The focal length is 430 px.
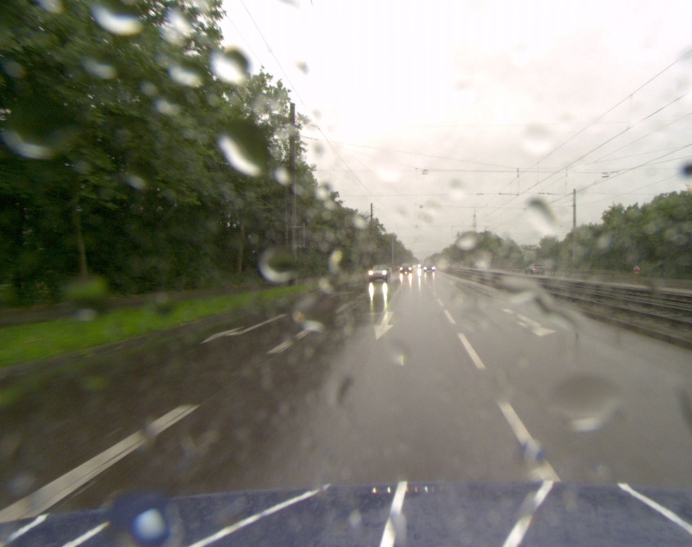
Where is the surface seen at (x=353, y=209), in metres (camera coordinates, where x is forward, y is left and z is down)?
(66.82, -1.72, -9.85)

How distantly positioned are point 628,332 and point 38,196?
681 inches

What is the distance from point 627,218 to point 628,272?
6.35 m

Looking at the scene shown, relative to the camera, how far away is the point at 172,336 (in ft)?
37.7

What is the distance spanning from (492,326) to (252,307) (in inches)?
379

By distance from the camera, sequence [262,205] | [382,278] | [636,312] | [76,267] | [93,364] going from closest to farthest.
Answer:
[93,364] < [636,312] < [76,267] < [262,205] < [382,278]

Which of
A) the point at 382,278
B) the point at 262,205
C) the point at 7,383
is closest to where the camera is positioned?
the point at 7,383

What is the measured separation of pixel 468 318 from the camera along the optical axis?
11698 mm

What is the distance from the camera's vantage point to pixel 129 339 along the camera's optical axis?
10222 mm

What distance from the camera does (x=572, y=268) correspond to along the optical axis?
5905 cm

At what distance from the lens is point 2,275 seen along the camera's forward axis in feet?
56.1

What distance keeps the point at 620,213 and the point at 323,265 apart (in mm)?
37987

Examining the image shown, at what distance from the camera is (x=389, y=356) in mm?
7599

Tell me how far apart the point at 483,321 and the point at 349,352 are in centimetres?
493

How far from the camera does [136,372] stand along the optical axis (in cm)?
778

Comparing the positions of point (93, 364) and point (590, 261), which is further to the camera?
point (590, 261)

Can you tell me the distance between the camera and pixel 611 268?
46615 millimetres

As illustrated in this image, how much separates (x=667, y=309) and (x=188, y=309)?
1599 cm

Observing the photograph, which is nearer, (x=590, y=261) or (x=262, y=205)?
(x=262, y=205)

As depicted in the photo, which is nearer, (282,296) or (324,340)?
(324,340)

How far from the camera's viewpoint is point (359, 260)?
60091 mm

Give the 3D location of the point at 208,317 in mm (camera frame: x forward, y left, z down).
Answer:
(13666, 3983, 1299)

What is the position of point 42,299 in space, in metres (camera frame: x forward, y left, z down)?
(18.18, 11.30, 0.95)
